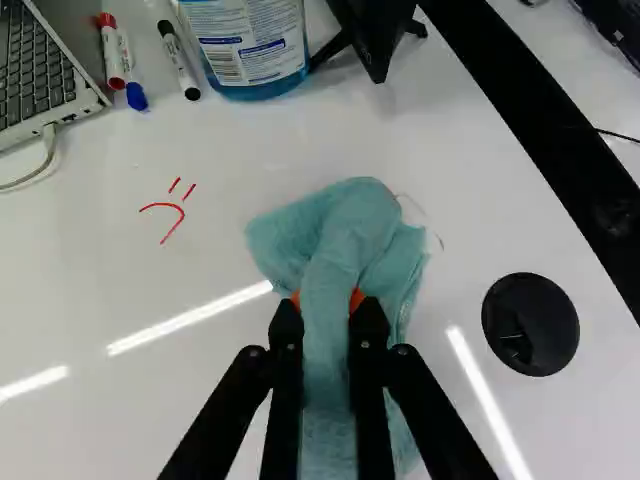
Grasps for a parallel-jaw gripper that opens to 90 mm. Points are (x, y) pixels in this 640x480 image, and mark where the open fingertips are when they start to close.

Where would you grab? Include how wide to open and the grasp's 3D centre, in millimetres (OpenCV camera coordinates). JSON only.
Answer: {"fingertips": [[165, 66], [196, 54]], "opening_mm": 39, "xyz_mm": [-175, -224, 278]}

